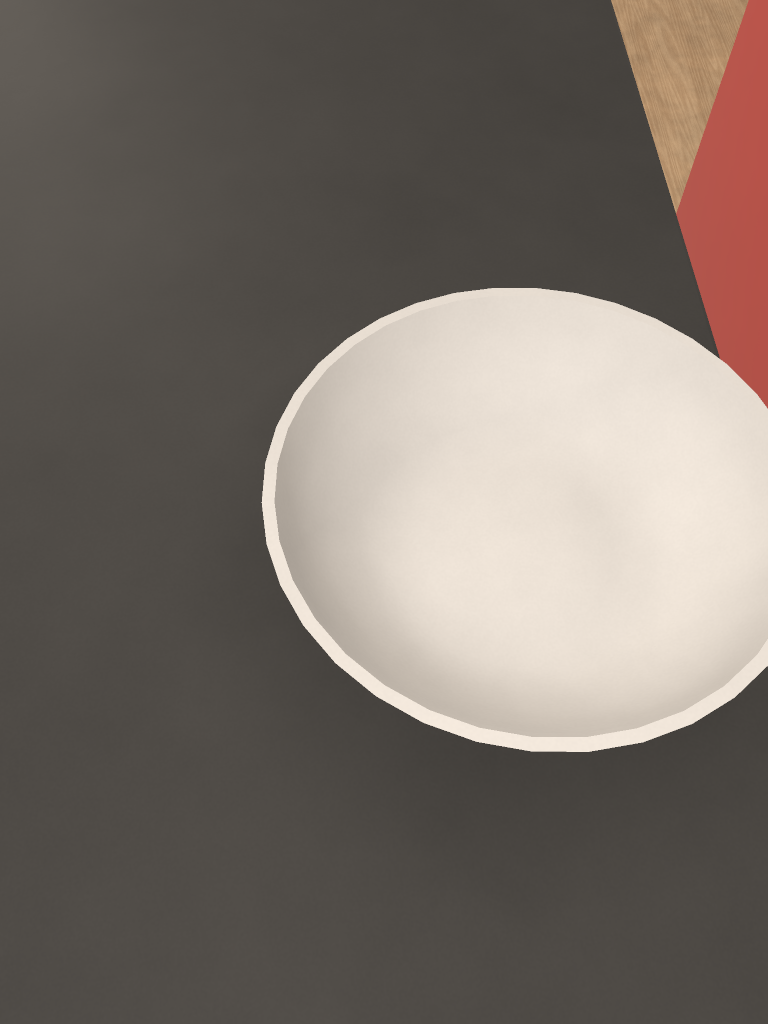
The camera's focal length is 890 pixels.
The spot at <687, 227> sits 101 cm from the camera.
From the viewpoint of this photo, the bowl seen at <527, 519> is 24 cm away.
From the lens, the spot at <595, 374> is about 25 cm away.
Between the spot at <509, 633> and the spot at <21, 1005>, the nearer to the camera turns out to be the spot at <21, 1005>.
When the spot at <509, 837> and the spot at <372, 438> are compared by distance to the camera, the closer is the spot at <509, 837>.
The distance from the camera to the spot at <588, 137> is 33 cm.
